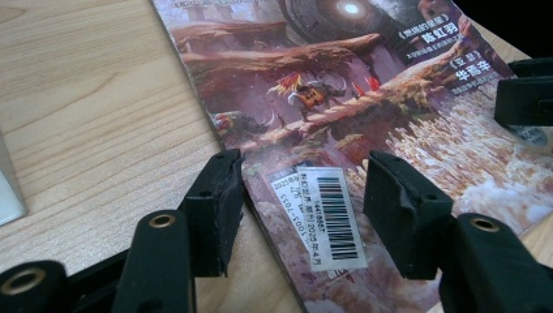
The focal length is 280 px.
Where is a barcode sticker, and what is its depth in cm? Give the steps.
Location: (330, 218)
Edge pixels: (325, 168), (338, 267)
Size in pixels = sqrt((338 - 325)^2 + (267 - 168)^2) = 100 px
Physical size ≈ 3.2 cm
Depth = focal length * physical size / size in pixels = 280 * 3.2 / 100 = 9.0 cm
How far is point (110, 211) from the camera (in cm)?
9.6
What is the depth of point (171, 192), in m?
0.104
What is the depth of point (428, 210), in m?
0.068
